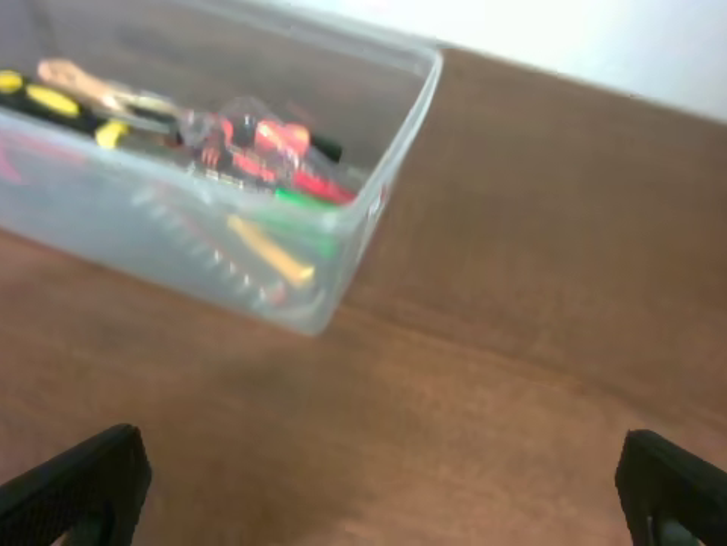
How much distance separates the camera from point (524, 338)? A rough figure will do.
29 cm
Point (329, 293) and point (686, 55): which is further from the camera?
point (686, 55)
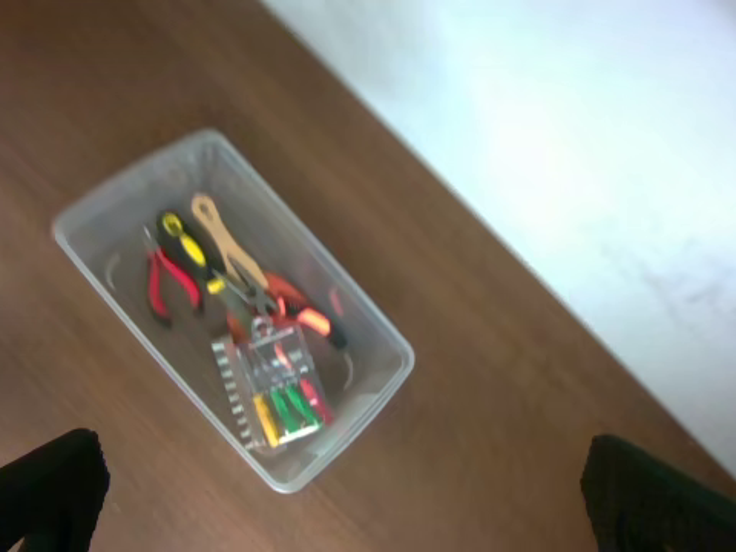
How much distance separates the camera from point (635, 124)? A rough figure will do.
49 cm
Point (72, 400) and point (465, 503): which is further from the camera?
point (465, 503)
